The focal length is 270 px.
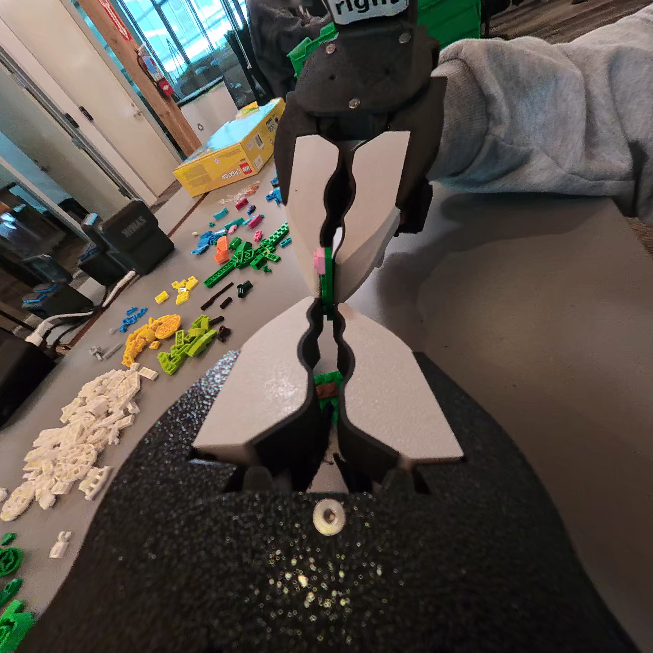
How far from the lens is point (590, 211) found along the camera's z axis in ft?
0.640

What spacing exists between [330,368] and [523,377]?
114 mm

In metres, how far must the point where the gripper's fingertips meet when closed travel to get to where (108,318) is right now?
0.395

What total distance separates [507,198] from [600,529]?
0.235 metres

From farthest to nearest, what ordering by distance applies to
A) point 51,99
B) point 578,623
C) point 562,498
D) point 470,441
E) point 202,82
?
1. point 202,82
2. point 51,99
3. point 562,498
4. point 470,441
5. point 578,623

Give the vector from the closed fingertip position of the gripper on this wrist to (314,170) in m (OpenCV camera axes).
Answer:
(-0.007, -0.074, 0.004)

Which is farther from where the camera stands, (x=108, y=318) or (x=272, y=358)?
(x=108, y=318)

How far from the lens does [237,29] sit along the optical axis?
136.1 centimetres

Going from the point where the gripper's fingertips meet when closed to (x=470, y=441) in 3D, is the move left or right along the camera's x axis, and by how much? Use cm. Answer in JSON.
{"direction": "right", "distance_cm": 3.5}

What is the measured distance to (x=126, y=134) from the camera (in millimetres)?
3792

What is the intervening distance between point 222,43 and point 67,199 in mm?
3451

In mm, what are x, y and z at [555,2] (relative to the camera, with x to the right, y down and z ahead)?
(2208, -3122, 2637)

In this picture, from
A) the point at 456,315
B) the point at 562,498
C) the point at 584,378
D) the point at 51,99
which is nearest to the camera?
the point at 562,498

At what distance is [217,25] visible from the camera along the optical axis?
14.414 ft

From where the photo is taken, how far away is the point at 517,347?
15.6cm

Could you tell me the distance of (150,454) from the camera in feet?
0.204

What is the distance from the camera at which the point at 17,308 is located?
2.949 meters

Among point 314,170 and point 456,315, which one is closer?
point 314,170

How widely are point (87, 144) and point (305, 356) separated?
16.161 feet

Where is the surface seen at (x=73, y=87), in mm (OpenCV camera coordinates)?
(-3028, -2857, 3280)

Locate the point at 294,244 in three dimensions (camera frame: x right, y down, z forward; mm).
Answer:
(-17, -45, 149)

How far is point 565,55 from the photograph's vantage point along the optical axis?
0.589 feet

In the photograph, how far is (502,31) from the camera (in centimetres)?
263.9

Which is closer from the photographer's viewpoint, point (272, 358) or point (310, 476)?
point (272, 358)

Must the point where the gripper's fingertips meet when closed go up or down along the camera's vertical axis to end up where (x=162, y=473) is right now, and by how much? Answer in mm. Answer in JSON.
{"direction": "down", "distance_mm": 42}

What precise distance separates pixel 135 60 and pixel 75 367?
377.1cm

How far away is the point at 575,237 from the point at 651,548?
0.174 m
